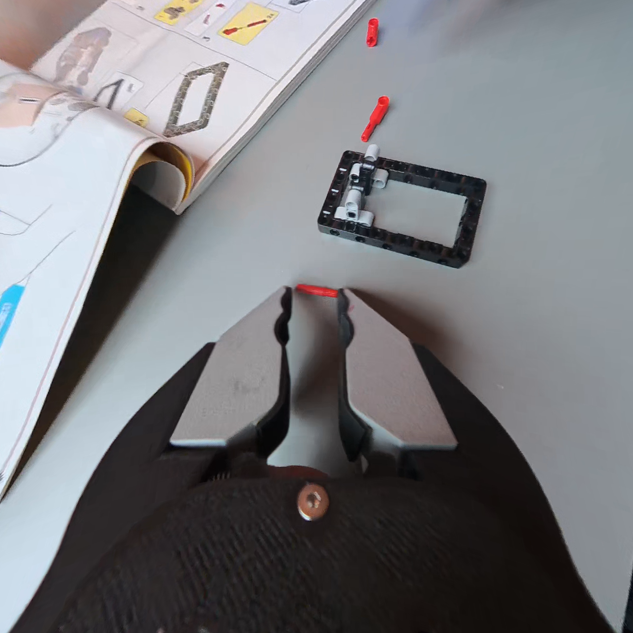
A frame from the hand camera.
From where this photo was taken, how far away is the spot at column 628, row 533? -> 11.9 cm
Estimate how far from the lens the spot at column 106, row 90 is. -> 20.1 cm
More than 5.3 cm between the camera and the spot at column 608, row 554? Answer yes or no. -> yes
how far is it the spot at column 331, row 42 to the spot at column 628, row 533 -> 33.5 cm
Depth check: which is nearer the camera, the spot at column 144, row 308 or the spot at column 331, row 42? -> the spot at column 144, row 308
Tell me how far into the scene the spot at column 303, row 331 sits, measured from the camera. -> 15.2 cm
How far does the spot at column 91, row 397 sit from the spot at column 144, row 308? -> 5.6 cm
